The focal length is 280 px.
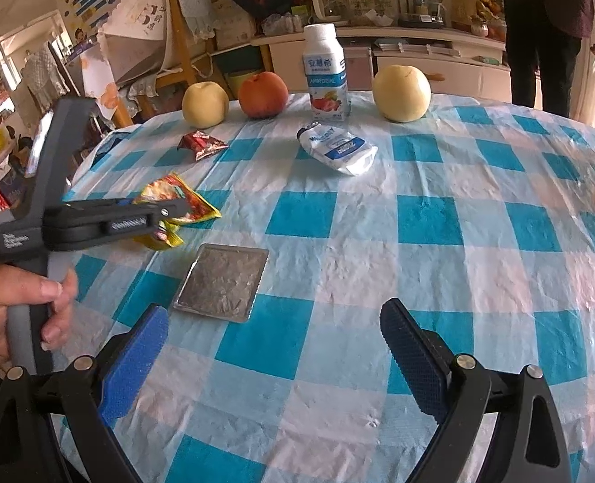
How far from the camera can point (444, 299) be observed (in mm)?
169

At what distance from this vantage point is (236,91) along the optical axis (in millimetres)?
1509

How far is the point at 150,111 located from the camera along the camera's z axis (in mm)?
1389

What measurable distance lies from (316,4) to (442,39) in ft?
2.04

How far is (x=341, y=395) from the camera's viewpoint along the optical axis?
143 mm

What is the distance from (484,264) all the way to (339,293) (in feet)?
0.38

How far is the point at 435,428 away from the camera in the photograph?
0.383 feet

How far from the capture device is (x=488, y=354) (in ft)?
0.45

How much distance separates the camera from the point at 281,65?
1.25 metres

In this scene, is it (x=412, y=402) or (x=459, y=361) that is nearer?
(x=459, y=361)

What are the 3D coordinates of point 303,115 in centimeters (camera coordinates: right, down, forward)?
(1.2, -18.5, 38.1)

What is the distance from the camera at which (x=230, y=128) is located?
0.40 meters

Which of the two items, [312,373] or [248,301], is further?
[248,301]

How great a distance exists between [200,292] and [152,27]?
1424 mm

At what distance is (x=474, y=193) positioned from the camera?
8.82 inches

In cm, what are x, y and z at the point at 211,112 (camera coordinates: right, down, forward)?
(-13.2, -20.3, 38.9)

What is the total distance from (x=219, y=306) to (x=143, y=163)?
320mm

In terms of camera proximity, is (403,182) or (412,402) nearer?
(412,402)

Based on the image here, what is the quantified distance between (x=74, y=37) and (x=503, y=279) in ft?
10.61

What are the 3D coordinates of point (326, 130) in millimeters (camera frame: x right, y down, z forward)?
(34, -125, 296)

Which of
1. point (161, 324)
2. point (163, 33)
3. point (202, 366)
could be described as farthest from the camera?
point (163, 33)

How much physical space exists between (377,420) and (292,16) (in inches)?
59.61

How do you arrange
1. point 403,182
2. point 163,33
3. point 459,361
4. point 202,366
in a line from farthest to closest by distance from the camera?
point 163,33, point 403,182, point 202,366, point 459,361
